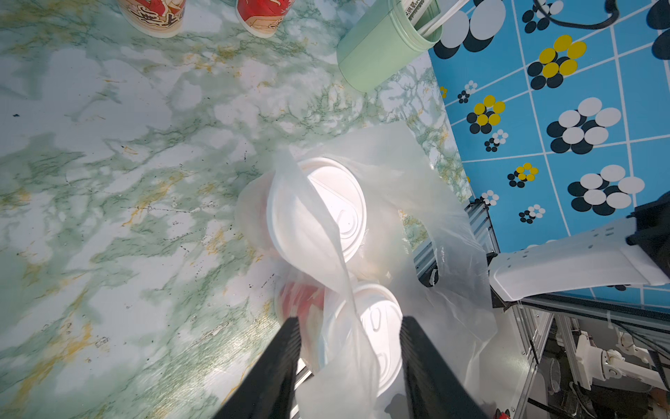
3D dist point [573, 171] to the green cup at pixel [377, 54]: 53.1 cm
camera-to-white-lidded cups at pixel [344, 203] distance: 20.2 cm
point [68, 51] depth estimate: 23.5 cm
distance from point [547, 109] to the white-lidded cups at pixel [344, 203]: 61.0 cm
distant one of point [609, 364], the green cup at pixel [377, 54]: point [609, 364]
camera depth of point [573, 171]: 54.8 cm
